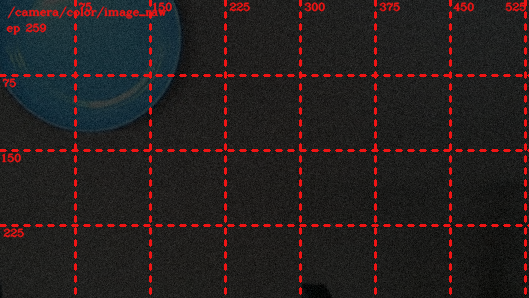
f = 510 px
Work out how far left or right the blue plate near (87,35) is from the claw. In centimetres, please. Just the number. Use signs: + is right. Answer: -9.5
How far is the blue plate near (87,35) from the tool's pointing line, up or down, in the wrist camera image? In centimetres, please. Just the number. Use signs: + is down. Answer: -9.7
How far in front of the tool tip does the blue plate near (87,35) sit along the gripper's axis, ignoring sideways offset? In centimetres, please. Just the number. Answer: 39.4
